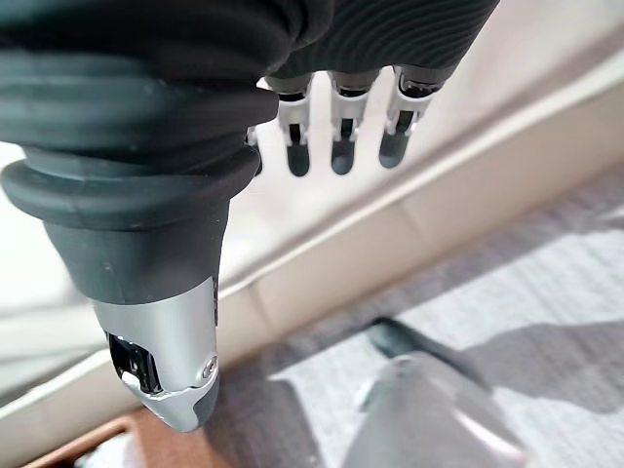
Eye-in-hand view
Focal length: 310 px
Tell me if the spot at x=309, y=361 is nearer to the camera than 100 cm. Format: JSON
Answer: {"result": true}
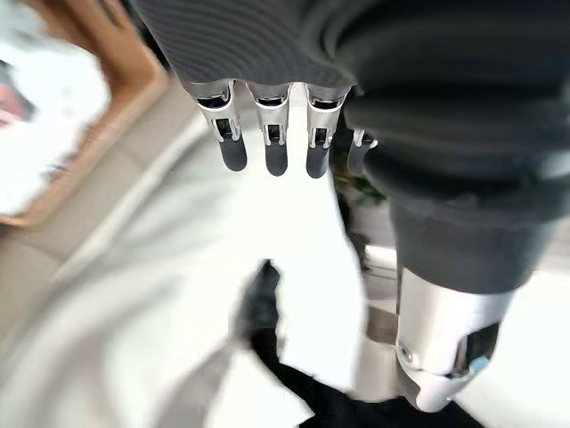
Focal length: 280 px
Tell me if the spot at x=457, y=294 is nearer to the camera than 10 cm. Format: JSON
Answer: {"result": true}
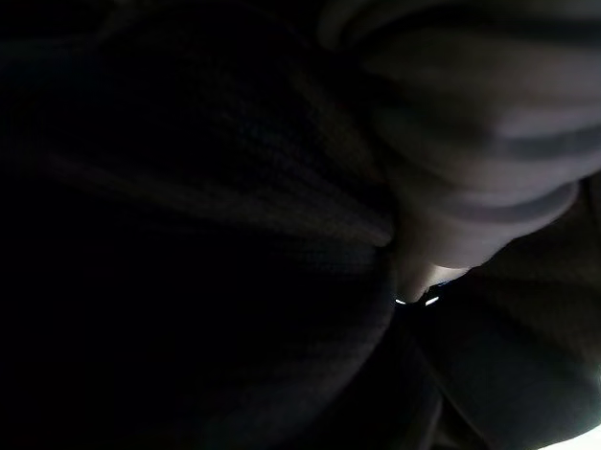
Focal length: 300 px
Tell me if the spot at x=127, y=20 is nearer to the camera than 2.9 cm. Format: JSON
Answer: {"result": false}
